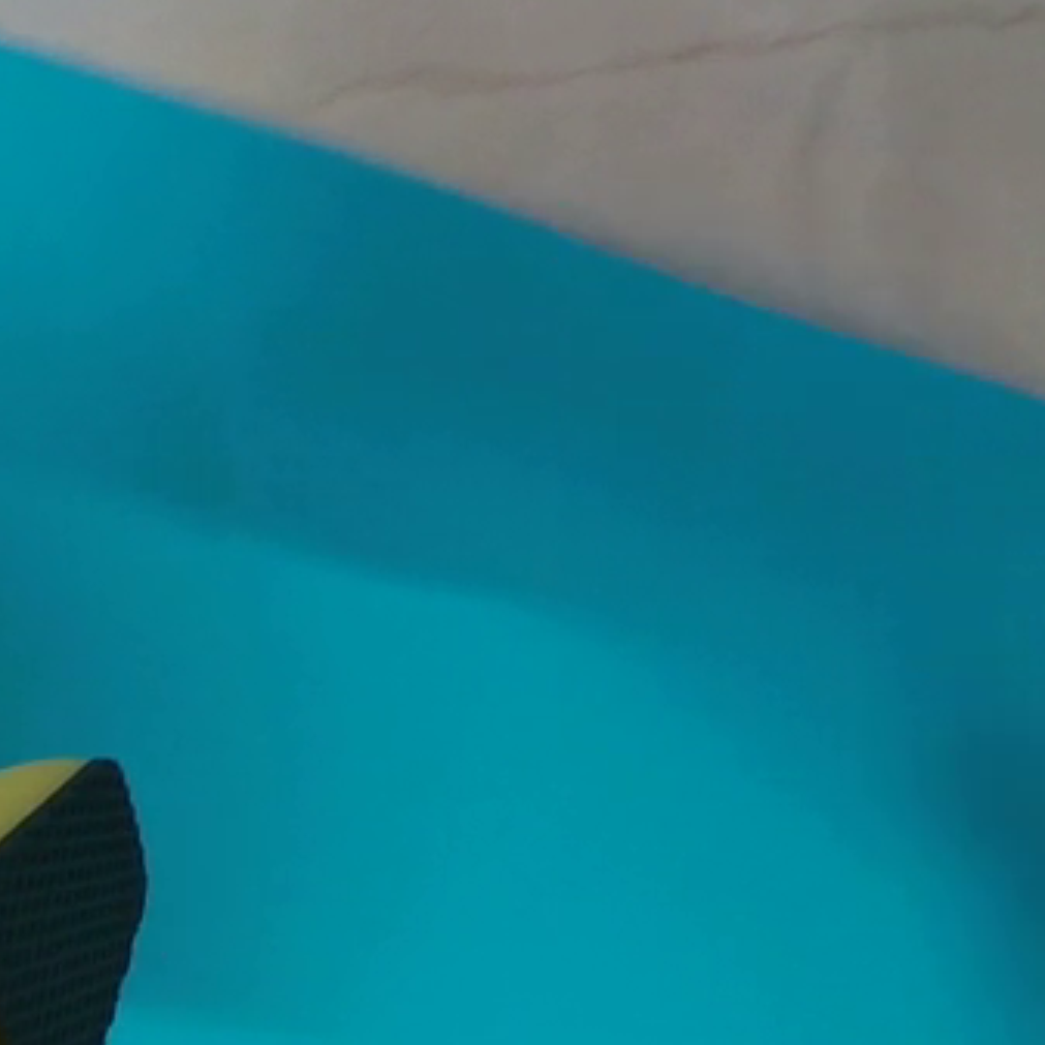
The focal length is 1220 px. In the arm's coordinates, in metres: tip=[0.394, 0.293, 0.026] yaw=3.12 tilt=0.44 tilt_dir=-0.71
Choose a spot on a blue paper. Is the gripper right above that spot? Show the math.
Blue paper: pixel (612, 668)
Spot straight below the gripper: (664, 739)
Error right in the picture ≈ -0.005 m
Error up in the picture ≈ 0.006 m
Picture right, in the arm's axes = (cos(yaw), sin(yaw)) = (cos(3.12), sin(3.12)) = (-1.000, 0.022)
Picture up, in the arm's axes = (-sin(yaw), cos(yaw)) = (-0.022, -1.000)
Move = error right × picture right + error up × picture up = -0.005 × (-1.000, 0.022) + 0.006 × (-0.022, -1.000) = (0.005, -0.006) m
New position = tip + move = (0.394, 0.293) + (0.005, -0.006) = (0.399, 0.287) m
Length of the move = √(0.005² + (-0.006)²) = 0.008 m
Lined up (within 0.02 m)? 0.008 < 0.02, so yes
